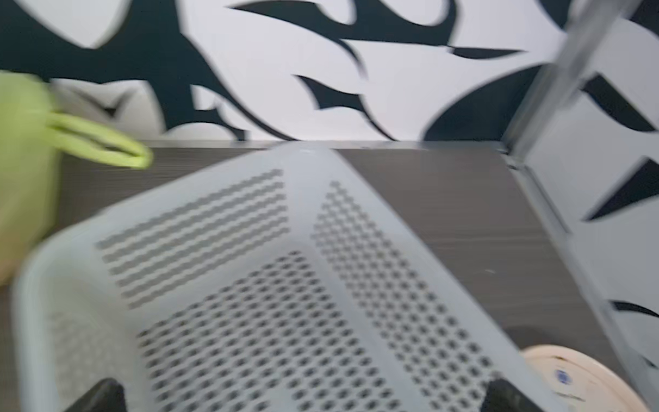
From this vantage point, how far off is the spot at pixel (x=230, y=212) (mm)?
316
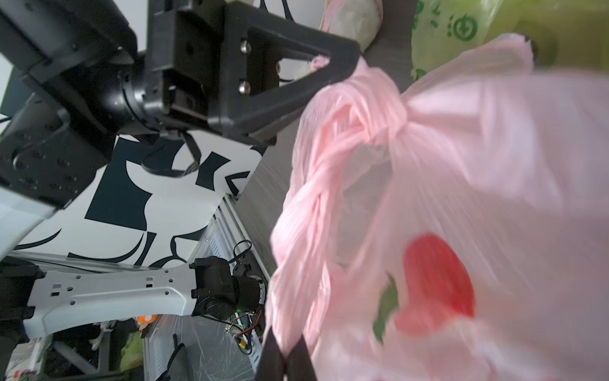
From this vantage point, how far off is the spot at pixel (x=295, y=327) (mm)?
85
